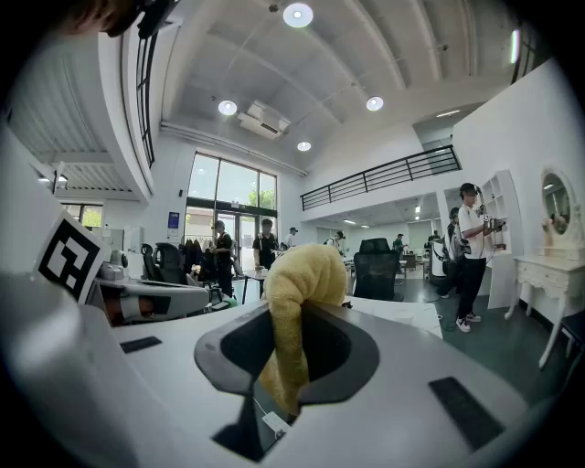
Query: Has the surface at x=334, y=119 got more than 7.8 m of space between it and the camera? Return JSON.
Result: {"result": false}
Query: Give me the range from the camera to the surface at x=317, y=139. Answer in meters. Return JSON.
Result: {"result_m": 5.52}
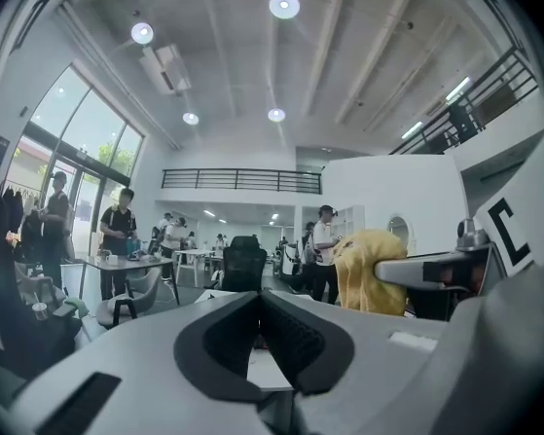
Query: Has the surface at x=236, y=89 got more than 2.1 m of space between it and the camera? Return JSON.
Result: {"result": true}
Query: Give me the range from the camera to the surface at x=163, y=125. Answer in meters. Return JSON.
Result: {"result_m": 4.12}
